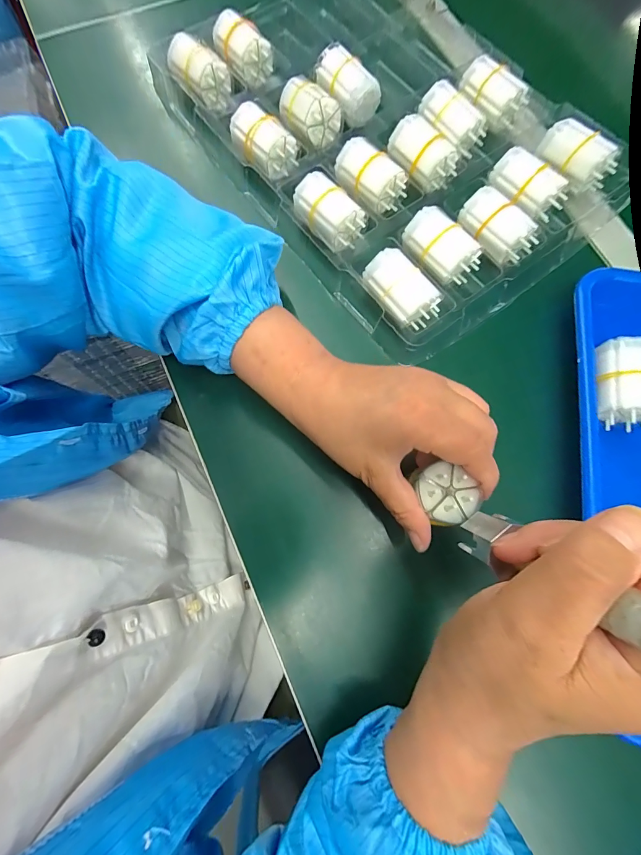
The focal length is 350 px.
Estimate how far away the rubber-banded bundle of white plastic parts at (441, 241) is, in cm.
29.5
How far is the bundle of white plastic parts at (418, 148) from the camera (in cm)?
31.8
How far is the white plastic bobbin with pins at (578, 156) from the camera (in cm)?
30.9
